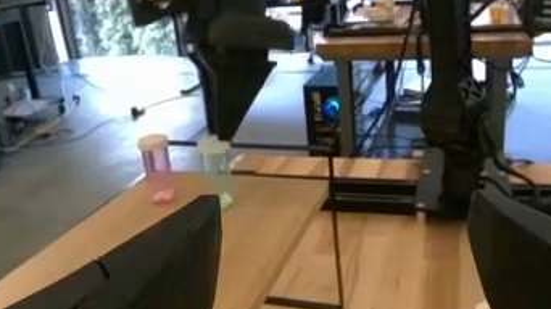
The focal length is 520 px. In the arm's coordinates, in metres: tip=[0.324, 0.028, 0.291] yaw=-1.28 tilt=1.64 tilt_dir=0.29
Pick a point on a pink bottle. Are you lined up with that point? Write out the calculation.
Pink bottle: at (152, 145)
Where the gripper would land if lowered straight down: below the picture
Offset right in the picture ≈ -0.155 m
Offset up in the picture ≈ 0.370 m
Picture right, in the arm's axes = (cos(yaw), sin(yaw)) = (cos(-1.28), sin(-1.28)) = (0.287, -0.958)
Picture up, in the arm's axes = (-sin(yaw), cos(yaw)) = (0.958, 0.287)
Move = offset right * picture right + offset up * picture up = -0.155 * (0.287, -0.958) + 0.370 * (0.958, 0.287) = (0.310, 0.255) m
Goal = tip + move = (0.324, 0.028) + (0.310, 0.255) = (0.634, 0.283) m
Length of the move = sqrt(0.310^2 + 0.255^2) = 0.401 m
Lined up (within 0.02 m)? 0.401 >= 0.02, so no
